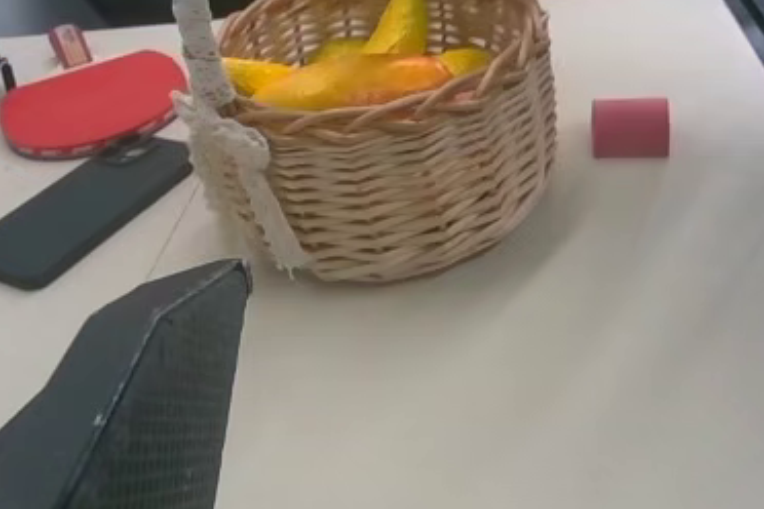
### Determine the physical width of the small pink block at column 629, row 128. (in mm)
46 millimetres.

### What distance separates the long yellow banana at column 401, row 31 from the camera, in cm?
46.2 centimetres.

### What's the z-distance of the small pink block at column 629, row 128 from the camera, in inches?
19.8 inches.

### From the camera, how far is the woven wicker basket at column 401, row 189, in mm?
393 millimetres.

